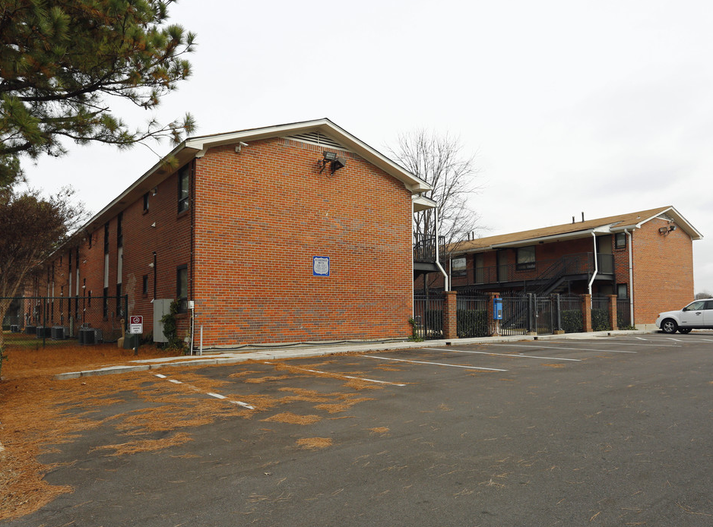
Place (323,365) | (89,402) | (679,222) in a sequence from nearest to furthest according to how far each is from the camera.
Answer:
(89,402)
(323,365)
(679,222)

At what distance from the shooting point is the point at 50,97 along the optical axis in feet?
31.0

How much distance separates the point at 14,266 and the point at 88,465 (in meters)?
21.6

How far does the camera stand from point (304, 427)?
6.09 m

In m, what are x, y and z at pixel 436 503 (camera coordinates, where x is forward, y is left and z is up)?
(3.79, -0.59, -1.76)

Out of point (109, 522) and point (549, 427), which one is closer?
point (109, 522)

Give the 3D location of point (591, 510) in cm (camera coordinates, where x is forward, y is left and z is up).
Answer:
(364, -165, -174)

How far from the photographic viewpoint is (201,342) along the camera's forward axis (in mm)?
14365

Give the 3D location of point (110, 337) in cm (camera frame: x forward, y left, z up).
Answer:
(2373, 1130, -341)

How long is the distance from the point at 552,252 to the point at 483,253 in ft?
18.4

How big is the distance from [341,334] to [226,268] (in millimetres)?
4529

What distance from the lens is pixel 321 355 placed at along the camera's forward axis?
48.7 feet

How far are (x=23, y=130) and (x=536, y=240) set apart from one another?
97.5 feet

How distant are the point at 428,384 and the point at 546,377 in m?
2.56

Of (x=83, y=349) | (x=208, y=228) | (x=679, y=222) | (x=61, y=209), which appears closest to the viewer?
(x=208, y=228)

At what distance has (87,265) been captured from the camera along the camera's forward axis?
2841cm

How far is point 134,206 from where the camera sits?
21489mm

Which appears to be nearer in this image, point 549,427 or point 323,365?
point 549,427

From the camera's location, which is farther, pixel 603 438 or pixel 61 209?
pixel 61 209

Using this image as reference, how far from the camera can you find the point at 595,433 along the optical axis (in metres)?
5.68

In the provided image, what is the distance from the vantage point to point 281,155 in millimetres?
16543

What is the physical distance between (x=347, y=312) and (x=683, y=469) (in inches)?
528

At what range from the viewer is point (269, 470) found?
4.58 metres
